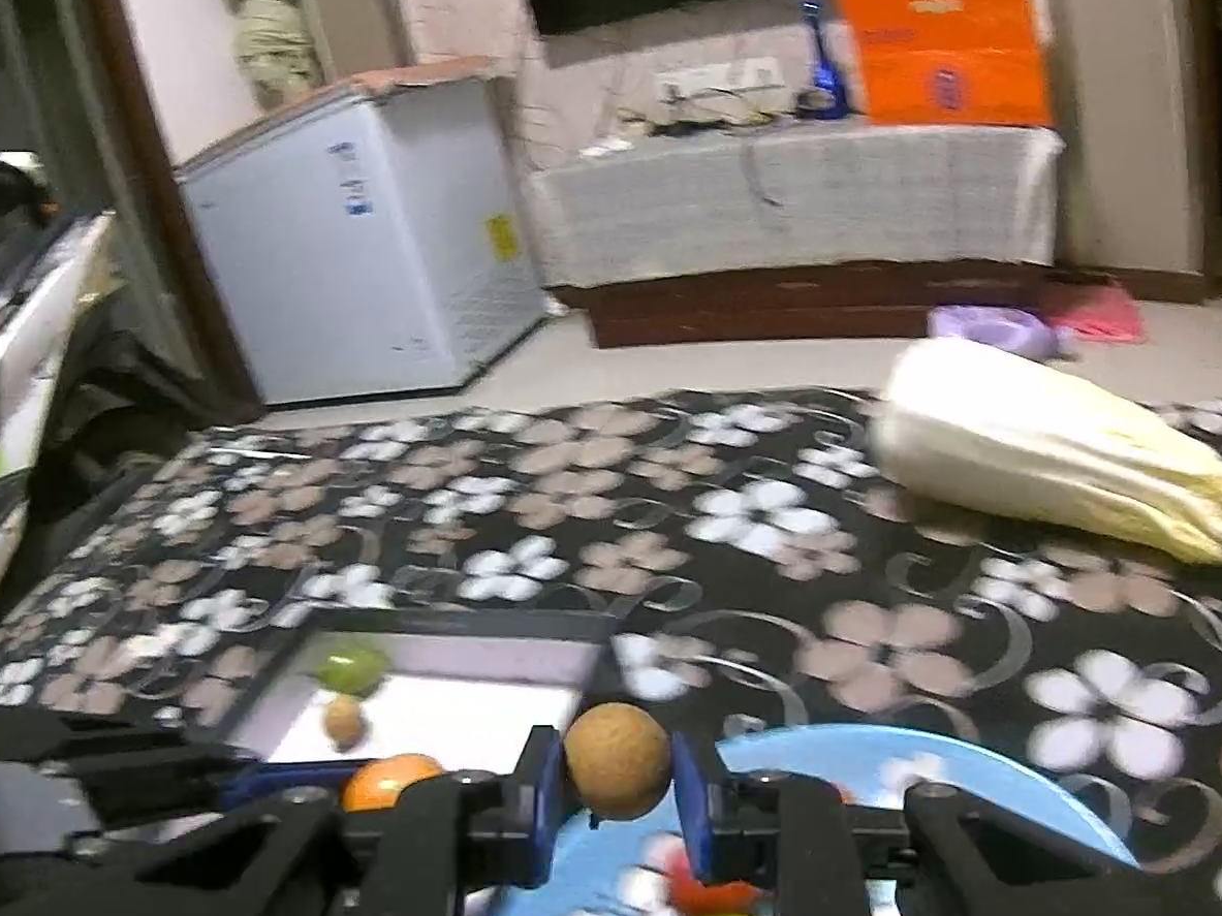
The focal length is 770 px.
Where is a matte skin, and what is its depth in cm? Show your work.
Location: (618, 759)
Opposite edges: (617, 702), (617, 820)
Size in pixels = 820 − 702 = 118 px
Real size ≈ 2.2 cm
Distance from the camera = focal length × real size / size in pixels = 770 × 2.2 / 118 = 14.4 cm
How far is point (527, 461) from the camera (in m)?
0.54
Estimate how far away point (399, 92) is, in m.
1.57
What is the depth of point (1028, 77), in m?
1.15
